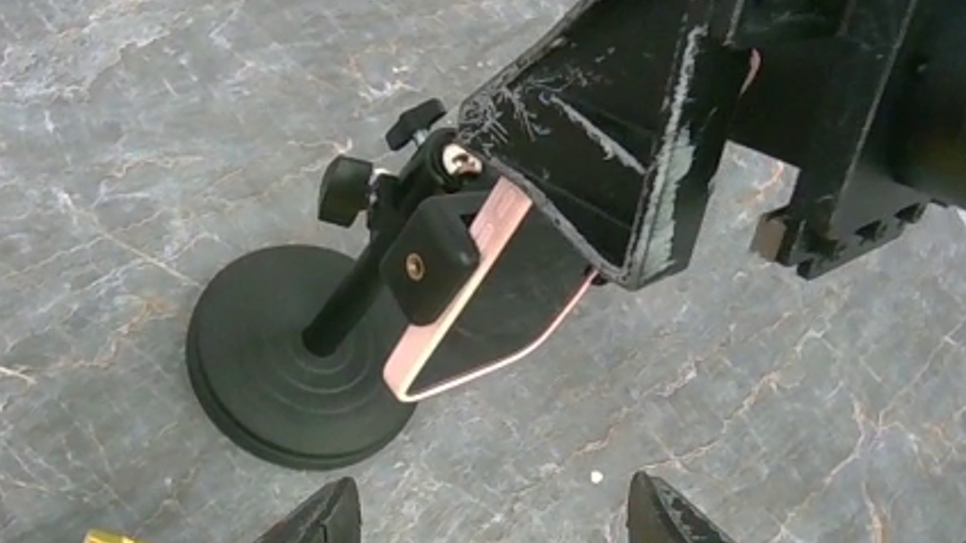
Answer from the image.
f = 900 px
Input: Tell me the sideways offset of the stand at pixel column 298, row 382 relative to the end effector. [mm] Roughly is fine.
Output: From here, 92 mm to the left.
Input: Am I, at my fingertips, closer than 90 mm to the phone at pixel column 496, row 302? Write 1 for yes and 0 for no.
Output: 0
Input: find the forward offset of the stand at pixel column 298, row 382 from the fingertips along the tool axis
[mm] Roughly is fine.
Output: 182 mm along the approach axis.
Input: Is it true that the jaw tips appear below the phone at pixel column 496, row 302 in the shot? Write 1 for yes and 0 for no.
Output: 1.
